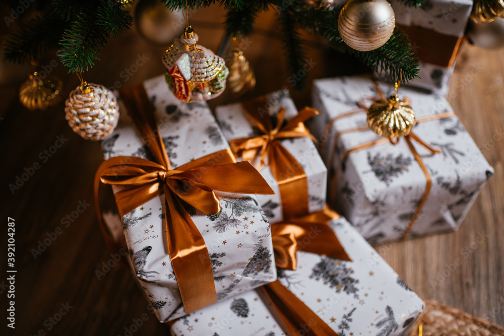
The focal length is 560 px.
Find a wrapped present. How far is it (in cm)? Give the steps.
Position in the image: (183, 203)
Edge pixels: (137, 86), (222, 297)
Size in pixels = sqrt((222 - 137)**2 + (297 - 86)**2) = 227 px
Real size ~ 27.0 cm
Depth = focal length * real size / size in pixels = 560 * 27.0 / 227 = 66.6 cm
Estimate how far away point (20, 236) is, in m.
0.816
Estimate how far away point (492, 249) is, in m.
0.843
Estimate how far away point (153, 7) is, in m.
0.708
